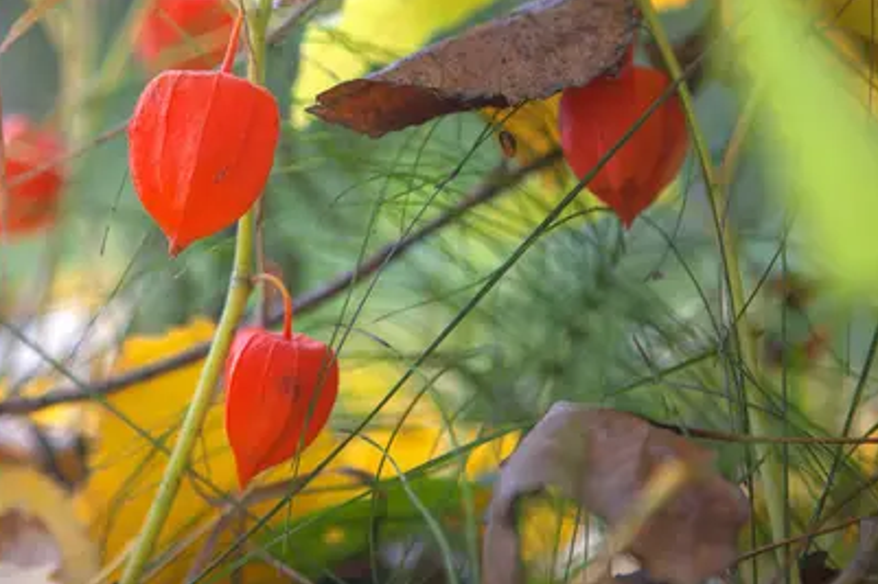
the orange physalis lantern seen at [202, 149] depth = 51cm
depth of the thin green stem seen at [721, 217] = 56cm
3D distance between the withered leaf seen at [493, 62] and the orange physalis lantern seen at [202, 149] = 8cm
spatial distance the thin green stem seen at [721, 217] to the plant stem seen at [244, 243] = 13cm
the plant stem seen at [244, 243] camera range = 56cm
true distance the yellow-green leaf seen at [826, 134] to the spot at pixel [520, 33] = 21cm
